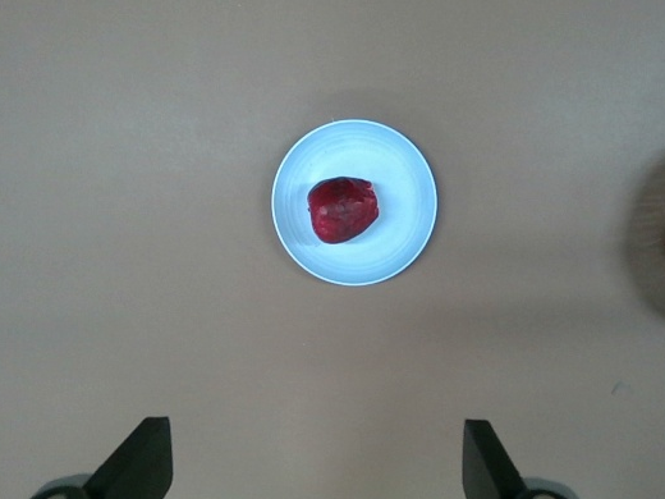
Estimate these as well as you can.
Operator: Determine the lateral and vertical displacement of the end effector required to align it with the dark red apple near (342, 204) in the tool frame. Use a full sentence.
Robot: The sideways and vertical offset from the gripper's axis to the dark red apple near (342, 204) is 0.1 in to the right and 3.6 in up.
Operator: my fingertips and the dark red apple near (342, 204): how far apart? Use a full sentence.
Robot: The Euclidean distance from the gripper fingertips to the dark red apple near (342, 204) is 15.9 in.
